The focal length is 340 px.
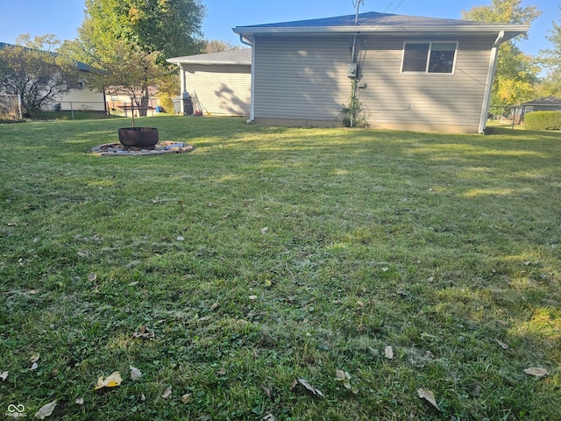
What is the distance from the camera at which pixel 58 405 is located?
4.26ft

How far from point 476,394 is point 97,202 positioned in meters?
3.57

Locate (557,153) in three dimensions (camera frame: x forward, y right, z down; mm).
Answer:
(7773, 6315, -1307)

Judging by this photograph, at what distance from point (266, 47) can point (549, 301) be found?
36.6 feet

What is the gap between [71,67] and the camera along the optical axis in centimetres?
1745

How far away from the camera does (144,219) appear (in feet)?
10.3

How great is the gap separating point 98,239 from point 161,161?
10.4 feet

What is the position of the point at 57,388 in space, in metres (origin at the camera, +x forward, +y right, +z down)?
(1.37, -0.90, 0.71)

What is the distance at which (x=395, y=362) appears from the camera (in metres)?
1.57

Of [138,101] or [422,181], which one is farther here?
[138,101]

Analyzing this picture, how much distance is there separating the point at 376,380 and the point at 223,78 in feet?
56.7

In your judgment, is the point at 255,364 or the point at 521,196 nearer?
the point at 255,364

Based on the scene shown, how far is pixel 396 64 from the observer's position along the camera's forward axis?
35.6ft

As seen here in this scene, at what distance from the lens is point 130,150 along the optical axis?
642 cm

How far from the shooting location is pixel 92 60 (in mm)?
30359

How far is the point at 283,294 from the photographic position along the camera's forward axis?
2098 millimetres

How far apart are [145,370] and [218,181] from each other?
10.8ft

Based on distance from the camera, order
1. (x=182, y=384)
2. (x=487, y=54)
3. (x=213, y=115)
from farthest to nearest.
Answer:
(x=213, y=115) → (x=487, y=54) → (x=182, y=384)

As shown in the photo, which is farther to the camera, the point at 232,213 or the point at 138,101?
the point at 138,101

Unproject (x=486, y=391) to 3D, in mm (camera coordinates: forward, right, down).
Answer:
(1432, 862, 759)

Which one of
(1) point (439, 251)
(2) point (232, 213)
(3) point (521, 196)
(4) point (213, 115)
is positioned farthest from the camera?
(4) point (213, 115)

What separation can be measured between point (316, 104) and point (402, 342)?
35.3 ft

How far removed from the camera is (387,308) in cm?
196
